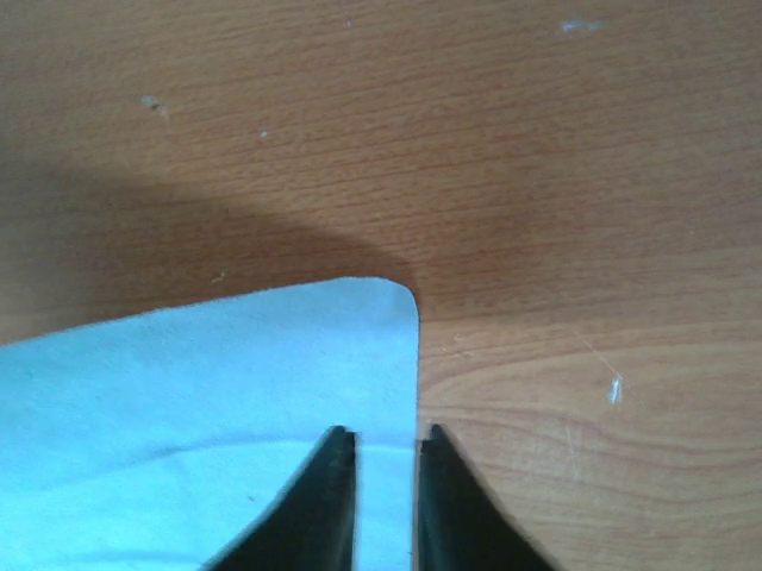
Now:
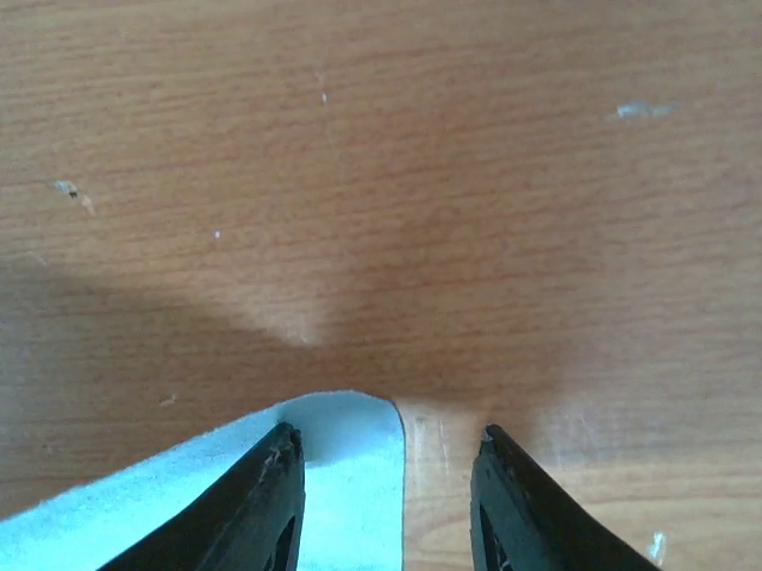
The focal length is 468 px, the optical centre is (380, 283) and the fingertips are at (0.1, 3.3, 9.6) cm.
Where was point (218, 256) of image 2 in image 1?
[263, 152]
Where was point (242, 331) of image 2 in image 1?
[279, 214]
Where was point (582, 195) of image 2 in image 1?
[540, 93]
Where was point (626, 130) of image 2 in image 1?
[570, 41]
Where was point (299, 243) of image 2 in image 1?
[326, 138]
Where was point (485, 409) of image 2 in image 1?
[472, 272]
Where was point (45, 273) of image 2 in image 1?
[128, 172]
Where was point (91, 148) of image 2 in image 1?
[171, 69]
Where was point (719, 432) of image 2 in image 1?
[659, 287]
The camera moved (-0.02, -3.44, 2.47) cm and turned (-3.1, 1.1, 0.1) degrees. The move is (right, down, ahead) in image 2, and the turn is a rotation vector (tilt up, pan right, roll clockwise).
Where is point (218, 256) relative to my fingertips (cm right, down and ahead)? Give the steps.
Same point in image 1: (263, 152)
Lens distortion: small
Without the rotation = (263, 152) rotated by (3.1, -1.1, -0.1) degrees = (251, 124)
Parallax in y = 124 - 256 = -132 px
Pixels from centre = 124 - 283 = -159 px
Depth = (focal length · move down - pixels from centre · move ahead) / parallax = (468 · (-3.44) - (-159) · 2.47) / (-132) = (-1609.92 - (-392.73)) / (-132) = -1217.19 / (-132) = 9.2 cm
Right of the camera = (x - centre x) · depth / focal length = (218 - 380) · 9.2 / 468 = -3.2 cm
Down from the camera = (y - centre y) · depth / focal length = (256 - 283) · 9.2 / 468 = -0.5 cm
Offset = (right, down, depth) - fingertips = (-3.2, -0.5, 9.2) - (0.1, 3.3, 9.6) = (-3.3, -3.8, -0.4) cm
Between the fingers? no
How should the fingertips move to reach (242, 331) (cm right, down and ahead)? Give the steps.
Same point in image 1: (279, 214)
Lens distortion: small
Without the rotation = (279, 214) rotated by (3.1, -1.1, -0.1) degrees = (268, 188)
Parallax in y = 188 - 331 = -143 px
Pixels from centre = 188 - 283 = -95 px
Depth = (focal length · move down - pixels from centre · move ahead) / parallax = (468 · (-3.44) - (-95) · 2.47) / (-143) = (-1609.92 - (-234.65)) / (-143) = -1375.27 / (-143) = 9.6 cm
Right of the camera = (x - centre x) · depth / focal length = (242 - 380) · 9.6 / 468 = -2.8 cm
Down from the camera = (y - centre y) · depth / focal length = (331 - 283) · 9.6 / 468 = 1.0 cm
Offset = (right, down, depth) - fingertips = (-2.8, 1.0, 9.6) - (0.1, 3.3, 9.6) = (-2.9, -2.3, 0.0) cm
Between the fingers? no
